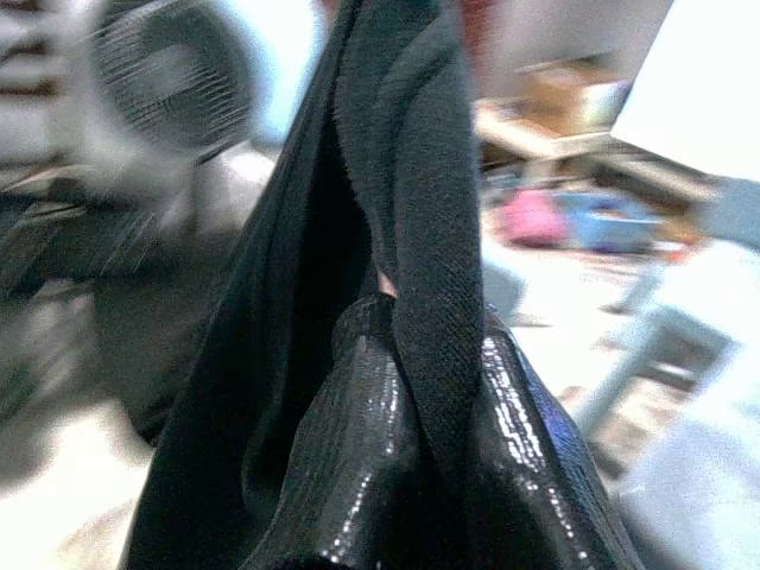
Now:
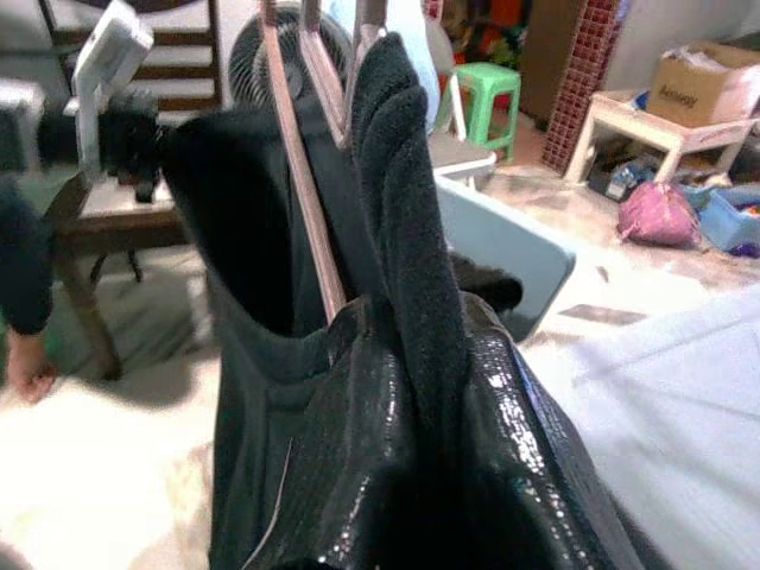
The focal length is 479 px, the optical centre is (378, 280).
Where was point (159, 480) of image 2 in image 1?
out of view
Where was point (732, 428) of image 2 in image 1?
out of view
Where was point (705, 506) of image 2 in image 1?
out of view
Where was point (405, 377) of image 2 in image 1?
on the gripper
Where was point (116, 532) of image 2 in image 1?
out of view
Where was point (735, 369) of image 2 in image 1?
out of view
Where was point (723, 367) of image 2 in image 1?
out of view
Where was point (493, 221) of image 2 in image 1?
hidden
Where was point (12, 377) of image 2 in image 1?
out of view
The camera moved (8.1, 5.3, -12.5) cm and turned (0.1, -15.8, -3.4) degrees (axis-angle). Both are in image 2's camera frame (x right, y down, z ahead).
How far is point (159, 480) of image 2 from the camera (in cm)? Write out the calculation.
In image 1: out of view, so can't triangulate
Estimated depth ~ 98.7 cm
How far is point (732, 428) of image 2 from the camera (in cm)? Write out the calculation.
In image 1: out of view, so can't triangulate
Estimated depth ~ 26.9 cm
